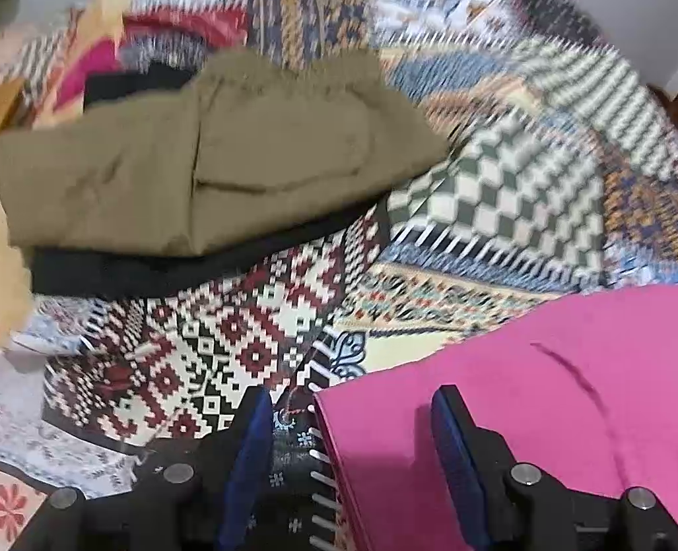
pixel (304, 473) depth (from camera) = 0.15 m
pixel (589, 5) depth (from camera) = 1.21 m
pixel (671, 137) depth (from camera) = 0.38 m
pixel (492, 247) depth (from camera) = 0.22 m
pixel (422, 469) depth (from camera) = 0.12 m
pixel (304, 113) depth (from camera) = 0.31 m
